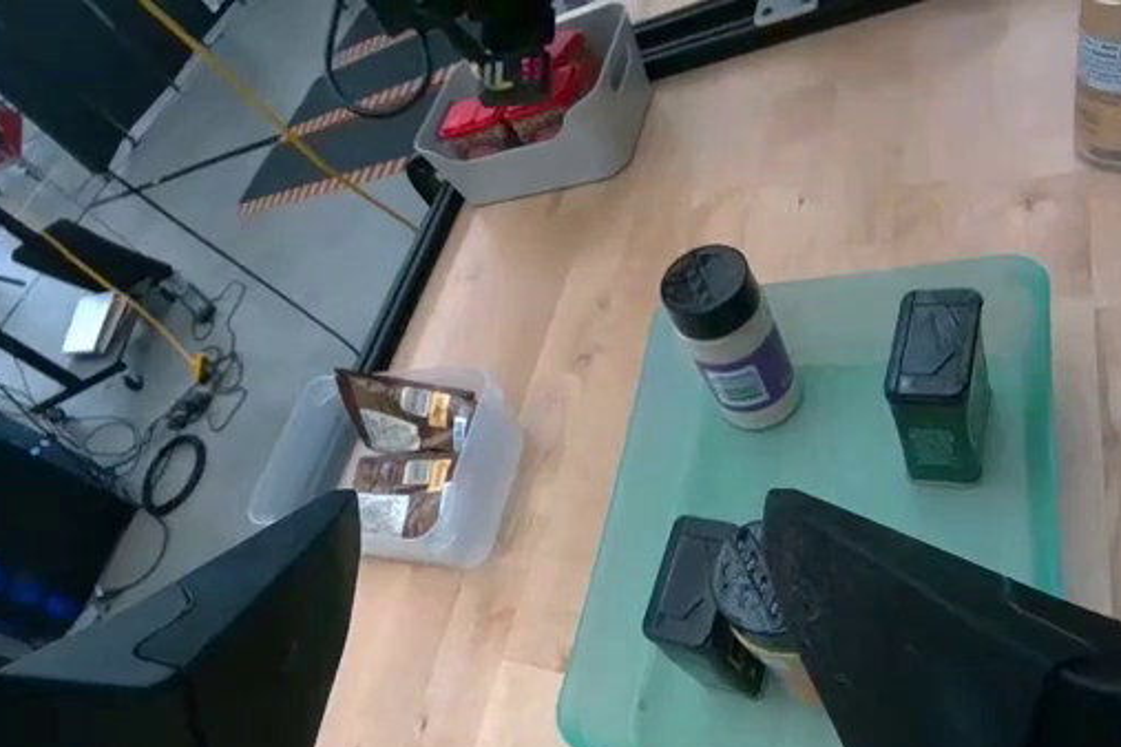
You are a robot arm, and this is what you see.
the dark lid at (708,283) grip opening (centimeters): 4
